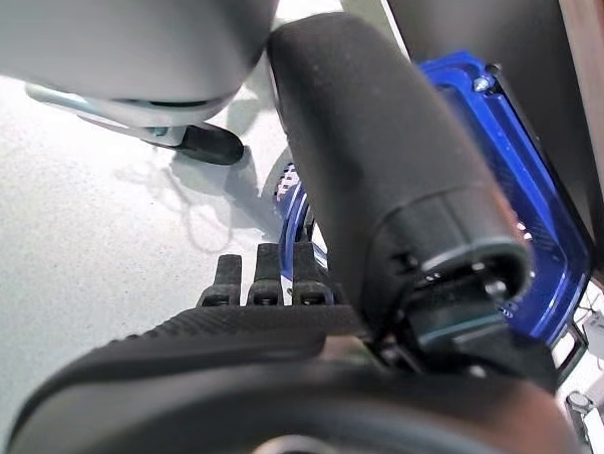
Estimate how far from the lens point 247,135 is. 22.5 in.
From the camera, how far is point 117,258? 21.6 in.
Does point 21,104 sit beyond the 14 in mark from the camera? Yes.
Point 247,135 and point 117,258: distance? 12.9 in.
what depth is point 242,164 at 22.9 in.
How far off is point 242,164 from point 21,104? 14.0 in.
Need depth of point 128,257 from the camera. 21.8 in.
